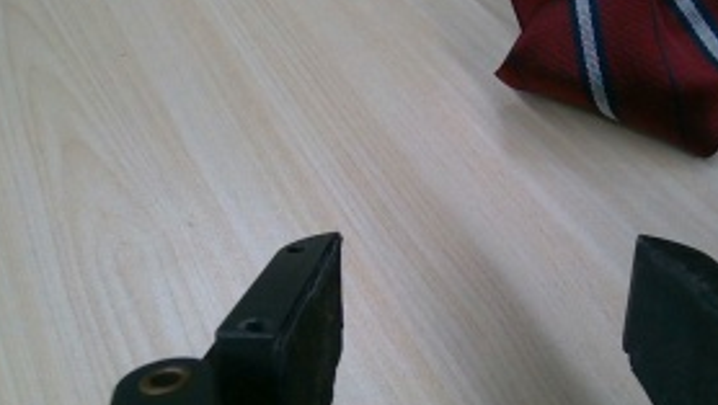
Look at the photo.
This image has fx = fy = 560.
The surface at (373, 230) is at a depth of 17.2 centimetres.
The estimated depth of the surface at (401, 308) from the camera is 16.0 centimetres.
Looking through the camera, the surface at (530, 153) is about 16.6 centimetres away.
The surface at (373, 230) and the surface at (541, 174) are 5.3 centimetres apart.
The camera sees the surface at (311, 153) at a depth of 18.8 centimetres.
